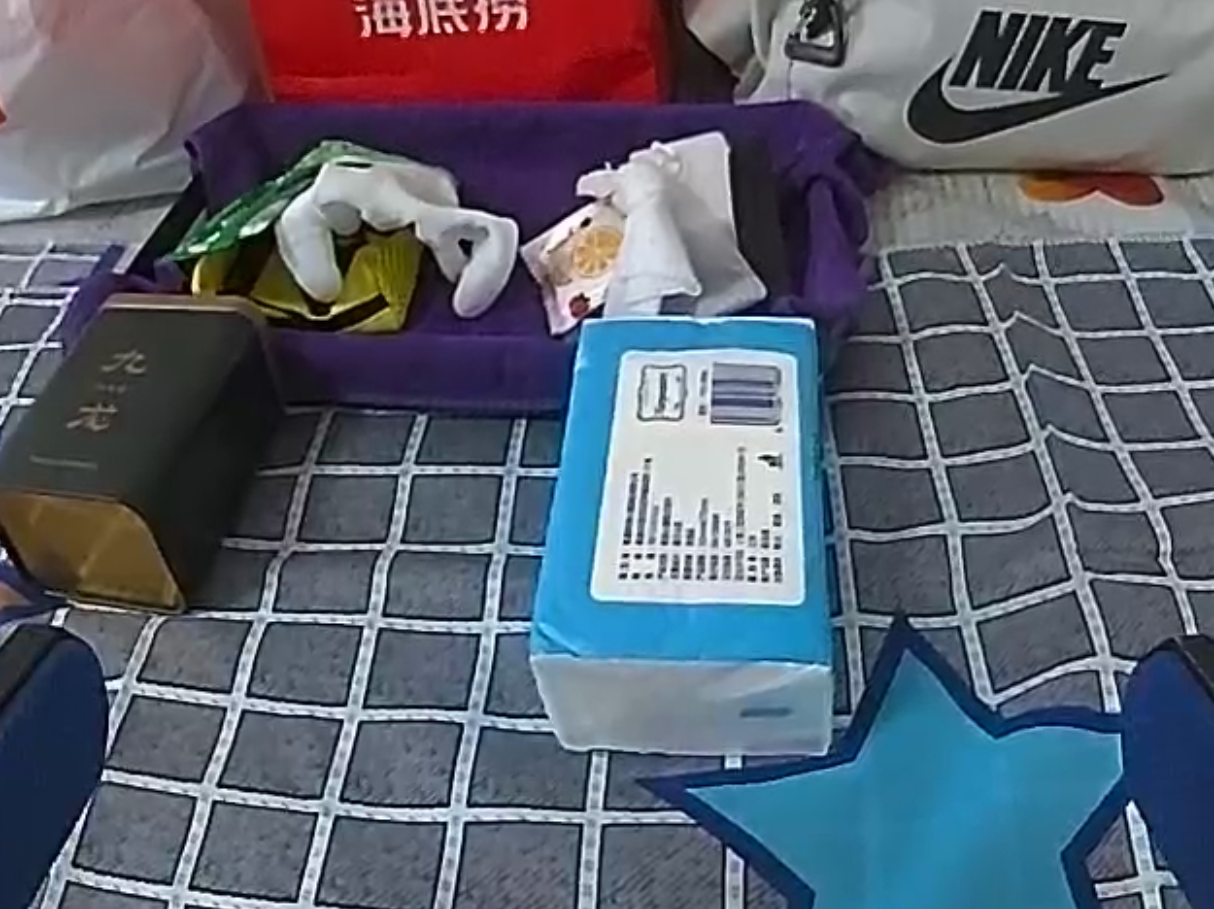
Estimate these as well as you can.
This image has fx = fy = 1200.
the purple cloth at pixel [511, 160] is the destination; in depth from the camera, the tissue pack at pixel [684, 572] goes farther
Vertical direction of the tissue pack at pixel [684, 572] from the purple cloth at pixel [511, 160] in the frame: down
